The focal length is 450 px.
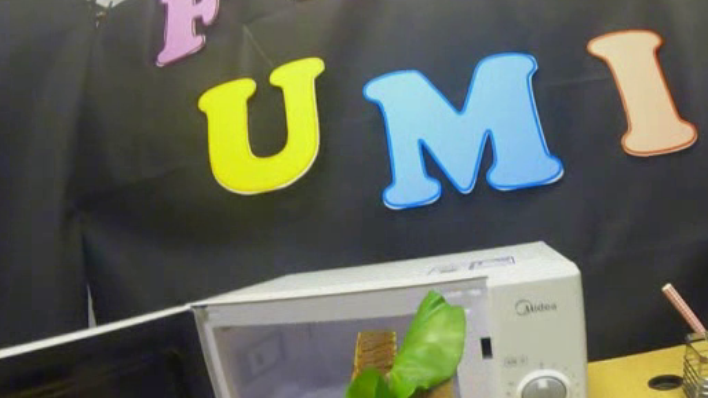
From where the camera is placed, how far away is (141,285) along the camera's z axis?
39.34 inches

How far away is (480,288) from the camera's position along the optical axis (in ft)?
1.148

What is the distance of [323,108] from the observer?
35.09 inches

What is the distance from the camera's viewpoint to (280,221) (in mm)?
891

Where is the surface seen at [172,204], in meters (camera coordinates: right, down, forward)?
(-0.421, 0.005, 0.992)

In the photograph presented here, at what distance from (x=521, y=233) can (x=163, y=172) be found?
80.6cm

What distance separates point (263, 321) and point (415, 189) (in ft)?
1.498

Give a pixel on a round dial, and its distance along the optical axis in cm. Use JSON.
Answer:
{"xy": [544, 394], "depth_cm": 30.3}

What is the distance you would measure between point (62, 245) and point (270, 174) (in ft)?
2.083

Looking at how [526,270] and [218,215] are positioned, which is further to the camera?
[218,215]

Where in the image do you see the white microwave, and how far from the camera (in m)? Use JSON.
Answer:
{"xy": [529, 343], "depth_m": 0.315}

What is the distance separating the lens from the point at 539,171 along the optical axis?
722mm

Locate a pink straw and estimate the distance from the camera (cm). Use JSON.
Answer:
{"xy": [683, 309], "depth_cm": 41.7}

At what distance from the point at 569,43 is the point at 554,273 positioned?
63.5 cm

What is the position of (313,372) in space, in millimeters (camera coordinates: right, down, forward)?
(-64, 291, 618)

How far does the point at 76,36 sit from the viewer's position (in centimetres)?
113.9

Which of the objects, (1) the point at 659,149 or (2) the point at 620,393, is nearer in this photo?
(2) the point at 620,393

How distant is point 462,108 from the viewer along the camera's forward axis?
2.580ft

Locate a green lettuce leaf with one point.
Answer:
(415,360)

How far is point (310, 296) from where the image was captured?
0.399m
